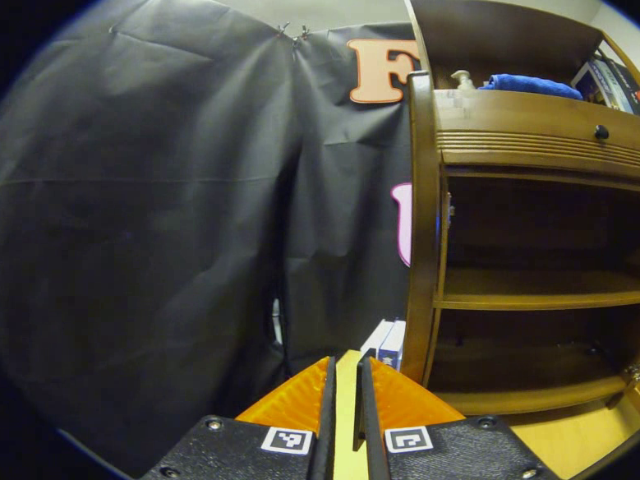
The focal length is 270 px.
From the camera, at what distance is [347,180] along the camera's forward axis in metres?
0.683

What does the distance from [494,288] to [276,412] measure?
19.06 inches

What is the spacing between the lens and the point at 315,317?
717mm

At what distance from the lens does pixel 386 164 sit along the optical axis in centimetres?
68.3

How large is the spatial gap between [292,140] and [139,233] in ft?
1.455

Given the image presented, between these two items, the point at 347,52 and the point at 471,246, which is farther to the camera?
the point at 347,52

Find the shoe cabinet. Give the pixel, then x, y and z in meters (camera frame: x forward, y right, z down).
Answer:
[548, 211], at (0.482, 0.581, -0.085)

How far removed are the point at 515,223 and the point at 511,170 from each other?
36.5 centimetres

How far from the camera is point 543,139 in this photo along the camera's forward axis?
237mm

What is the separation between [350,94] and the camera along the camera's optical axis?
2.326ft

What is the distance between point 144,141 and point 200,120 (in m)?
0.140

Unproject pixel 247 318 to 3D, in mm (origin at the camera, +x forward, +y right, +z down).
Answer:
(577, -173, 207)

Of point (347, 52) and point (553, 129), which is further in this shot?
point (347, 52)

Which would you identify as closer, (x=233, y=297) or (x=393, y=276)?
(x=233, y=297)

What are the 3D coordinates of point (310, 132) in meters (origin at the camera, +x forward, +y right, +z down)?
(0.697, -0.035, -0.348)

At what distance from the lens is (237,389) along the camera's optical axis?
1.865 feet

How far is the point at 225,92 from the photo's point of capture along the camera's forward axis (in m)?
0.510

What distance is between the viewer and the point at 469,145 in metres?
0.290
